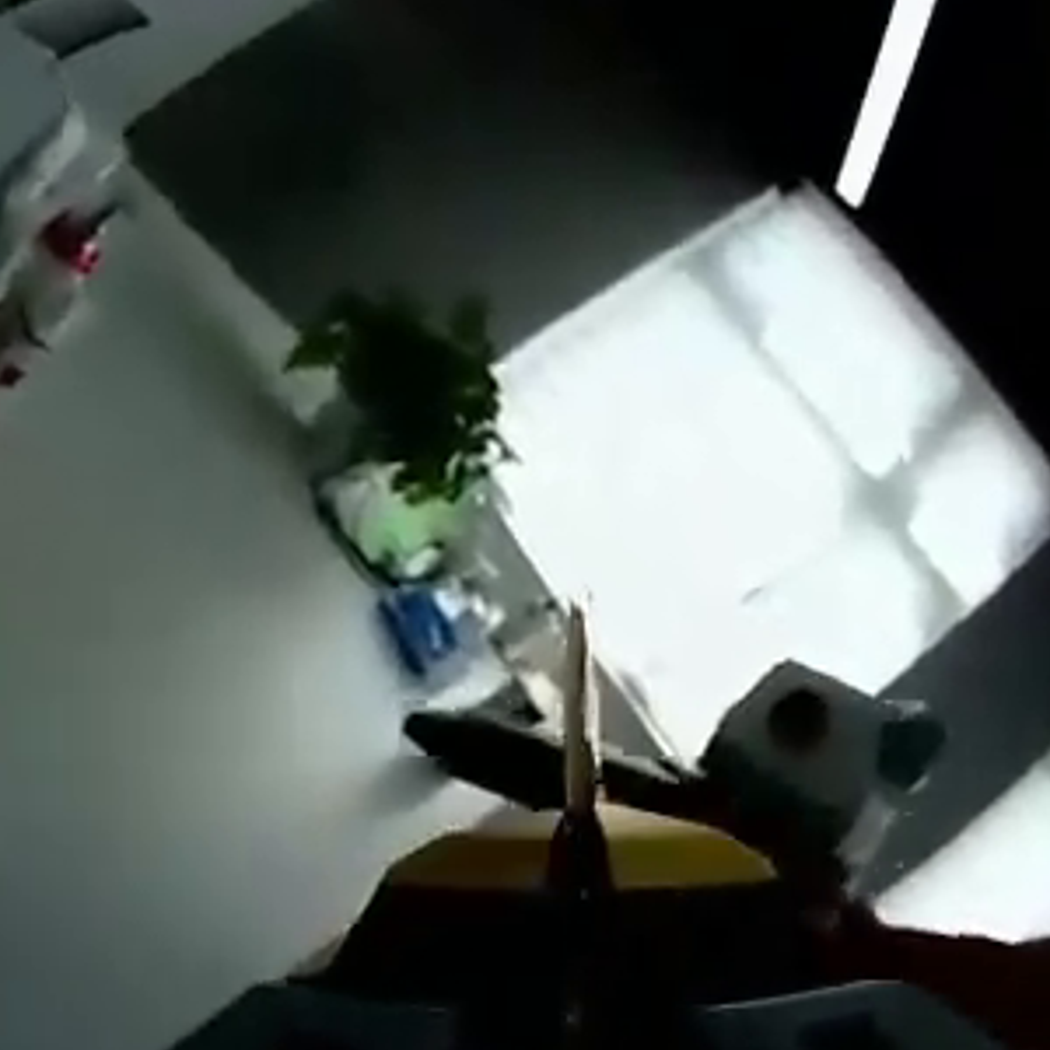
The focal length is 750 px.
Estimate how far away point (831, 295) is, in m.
2.80
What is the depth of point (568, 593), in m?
2.58
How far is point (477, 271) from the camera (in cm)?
275.5
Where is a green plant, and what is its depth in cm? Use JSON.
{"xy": [414, 372], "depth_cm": 115.3}
